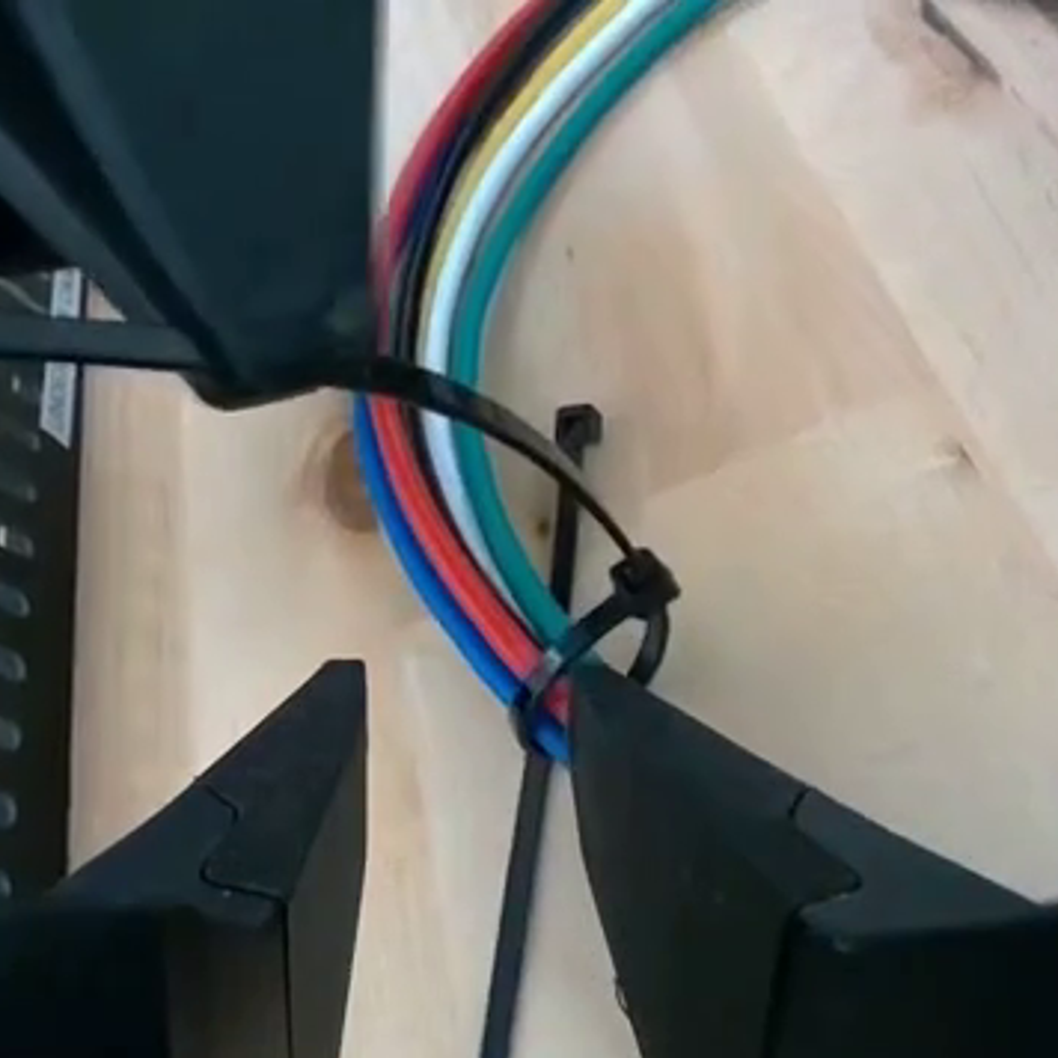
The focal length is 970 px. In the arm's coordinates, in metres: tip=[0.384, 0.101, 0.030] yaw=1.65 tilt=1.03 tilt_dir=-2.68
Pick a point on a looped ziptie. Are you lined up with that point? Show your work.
Looped ziptie: pixel (643, 595)
Spot straight below the gripper: (597, 792)
Offset right in the image ≈ 0.013 m
Offset up in the image ≈ 0.024 m
Image right, in the arm's axes = (cos(yaw), sin(yaw)) = (cos(1.65), sin(1.65)) = (-0.079, 0.997)
Image up, in the arm's axes = (-sin(yaw), cos(yaw)) = (-0.997, -0.079)
Move = offset right * image right + offset up * image up = 0.013 * (-0.079, 0.997) + 0.024 * (-0.997, -0.079) = (-0.025, 0.011) m
Target = tip + move = (0.384, 0.101) + (-0.025, 0.011) = (0.359, 0.112) m
Distance to move = sqrt((-0.025)^2 + 0.011^2) = 0.027 m
Lined up (within 0.02 m)? 0.027 >= 0.02, so no
